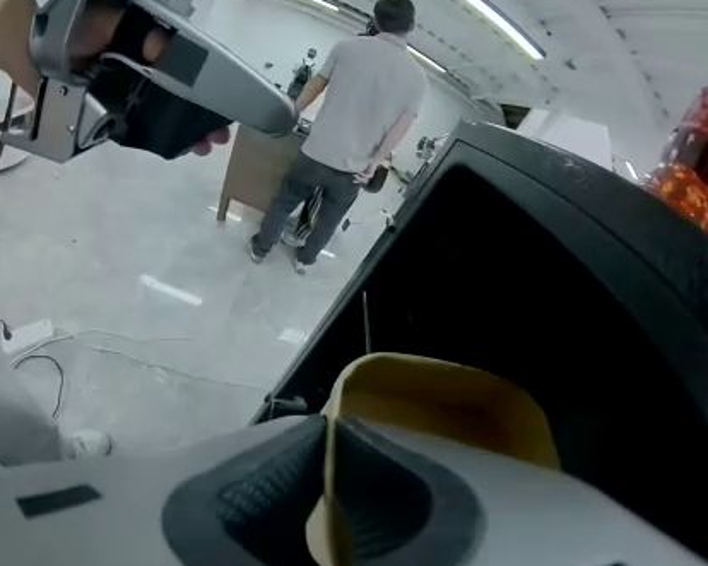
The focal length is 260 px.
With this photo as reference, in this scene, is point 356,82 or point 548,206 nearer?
point 548,206

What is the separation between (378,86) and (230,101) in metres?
1.187

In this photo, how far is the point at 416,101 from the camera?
3.449ft

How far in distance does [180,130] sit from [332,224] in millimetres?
1484

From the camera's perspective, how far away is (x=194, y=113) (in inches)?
4.58

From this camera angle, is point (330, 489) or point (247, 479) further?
point (330, 489)

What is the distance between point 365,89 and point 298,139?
0.473m

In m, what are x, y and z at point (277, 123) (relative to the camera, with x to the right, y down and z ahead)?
(-0.036, -0.080, 0.113)

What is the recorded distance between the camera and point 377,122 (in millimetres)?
1092

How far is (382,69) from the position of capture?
3.071 feet

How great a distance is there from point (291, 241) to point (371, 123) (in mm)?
1048

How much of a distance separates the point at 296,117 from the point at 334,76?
47.72 inches

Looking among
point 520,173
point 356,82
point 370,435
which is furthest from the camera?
point 356,82

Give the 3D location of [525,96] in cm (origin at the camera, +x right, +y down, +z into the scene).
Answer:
(274.3, -288.6, 317.6)

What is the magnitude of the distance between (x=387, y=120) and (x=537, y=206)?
1.215 m

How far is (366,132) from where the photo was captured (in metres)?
1.122

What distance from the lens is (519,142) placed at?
5.01 inches

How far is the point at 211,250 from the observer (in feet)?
5.126

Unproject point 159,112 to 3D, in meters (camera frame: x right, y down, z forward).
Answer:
(-0.113, -0.104, 0.113)

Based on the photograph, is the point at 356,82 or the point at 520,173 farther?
the point at 356,82

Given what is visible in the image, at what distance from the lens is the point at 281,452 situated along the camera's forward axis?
0.236 feet

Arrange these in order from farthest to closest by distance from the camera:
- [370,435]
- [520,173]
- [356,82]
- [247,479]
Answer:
1. [356,82]
2. [520,173]
3. [370,435]
4. [247,479]

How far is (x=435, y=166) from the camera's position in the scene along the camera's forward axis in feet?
0.689
